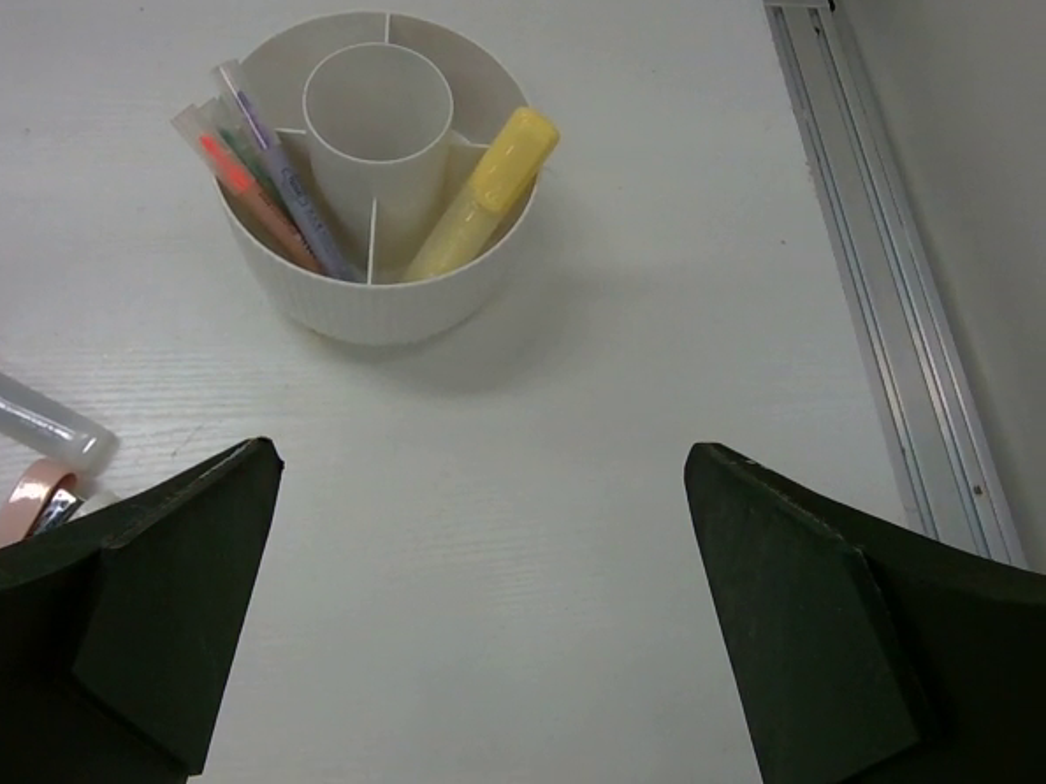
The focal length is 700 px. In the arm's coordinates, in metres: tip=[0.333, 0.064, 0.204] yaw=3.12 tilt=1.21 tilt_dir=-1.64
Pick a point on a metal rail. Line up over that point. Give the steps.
Metal rail: at (879, 239)
Where the gripper would land: (429, 546)
Offset right in the image ≈ 0.298 m
Offset up in the image ≈ 0.205 m
Image right, in the arm's axes = (cos(yaw), sin(yaw)) = (cos(3.12), sin(3.12)) = (-1.000, 0.022)
Image up, in the arm's axes = (-sin(yaw), cos(yaw)) = (-0.022, -1.000)
Move = offset right * image right + offset up * image up = 0.298 * (-1.000, 0.022) + 0.205 * (-0.022, -1.000) = (-0.303, -0.198) m
Goal = tip + move = (0.333, 0.064) + (-0.303, -0.198) = (0.030, -0.134) m
Length of the move = sqrt((-0.303)^2 + (-0.198)^2) = 0.362 m
Lined up already (within 0.02 m)? 0.362 >= 0.02, so no
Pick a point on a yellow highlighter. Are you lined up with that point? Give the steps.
Yellow highlighter: at (484, 187)
Where the gripper would land: (429, 546)
Offset right in the image ≈ 0.015 m
Offset up in the image ≈ 0.145 m
Image right, in the arm's axes = (cos(yaw), sin(yaw)) = (cos(3.12), sin(3.12)) = (-1.000, 0.022)
Image up, in the arm's axes = (-sin(yaw), cos(yaw)) = (-0.022, -1.000)
Move = offset right * image right + offset up * image up = 0.015 * (-1.000, 0.022) + 0.145 * (-0.022, -1.000) = (-0.018, -0.145) m
Goal = tip + move = (0.333, 0.064) + (-0.018, -0.145) = (0.315, -0.081) m
Length of the move = sqrt((-0.018)^2 + (-0.145)^2) = 0.146 m
Lined up (within 0.02 m)? 0.146 >= 0.02, so no
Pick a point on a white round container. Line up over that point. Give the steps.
White round container: at (380, 301)
Where the gripper would land: (429, 546)
Offset right in the image ≈ -0.028 m
Offset up in the image ≈ 0.092 m
Image right, in the arm's axes = (cos(yaw), sin(yaw)) = (cos(3.12), sin(3.12)) = (-1.000, 0.022)
Image up, in the arm's axes = (-sin(yaw), cos(yaw)) = (-0.022, -1.000)
Move = offset right * image right + offset up * image up = -0.028 * (-1.000, 0.022) + 0.092 * (-0.022, -1.000) = (0.026, -0.093) m
Goal = tip + move = (0.333, 0.064) + (0.026, -0.093) = (0.359, -0.029) m
Length of the move = sqrt(0.026^2 + (-0.093)^2) = 0.097 m
Lined up already (within 0.02 m)? 0.097 >= 0.02, so no
